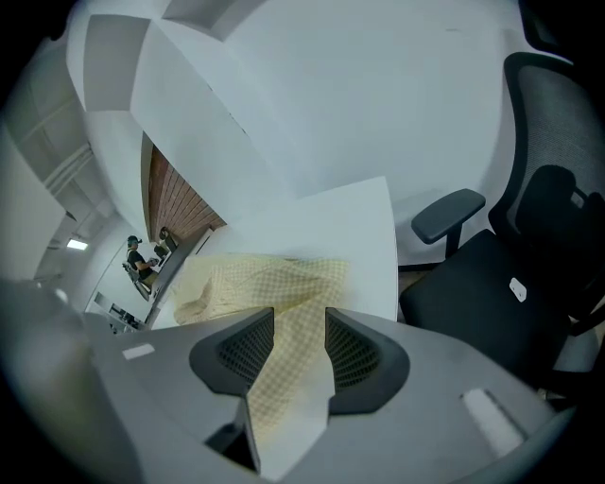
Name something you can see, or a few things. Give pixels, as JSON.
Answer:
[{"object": "yellow checked pants", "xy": [283, 283]}]

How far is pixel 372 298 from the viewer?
12.9 cm

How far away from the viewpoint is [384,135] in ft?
1.08

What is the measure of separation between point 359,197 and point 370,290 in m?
0.18

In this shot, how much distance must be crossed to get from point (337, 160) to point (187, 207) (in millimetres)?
1263

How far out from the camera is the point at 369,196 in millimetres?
242

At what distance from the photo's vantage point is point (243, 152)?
0.32 metres

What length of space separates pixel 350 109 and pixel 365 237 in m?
0.39

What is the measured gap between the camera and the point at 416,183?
1.304ft

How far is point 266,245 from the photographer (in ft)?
1.03

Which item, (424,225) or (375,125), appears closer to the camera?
(424,225)

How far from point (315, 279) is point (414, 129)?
487 millimetres

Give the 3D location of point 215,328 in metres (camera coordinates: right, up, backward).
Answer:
(-0.047, -0.050, -0.065)

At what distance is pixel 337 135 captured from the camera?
0.38 m

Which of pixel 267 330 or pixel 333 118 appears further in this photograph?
pixel 333 118

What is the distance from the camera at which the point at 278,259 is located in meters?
0.23

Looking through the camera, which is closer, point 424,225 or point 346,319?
point 346,319

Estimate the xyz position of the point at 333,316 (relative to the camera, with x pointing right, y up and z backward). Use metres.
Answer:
(0.023, -0.055, -0.092)
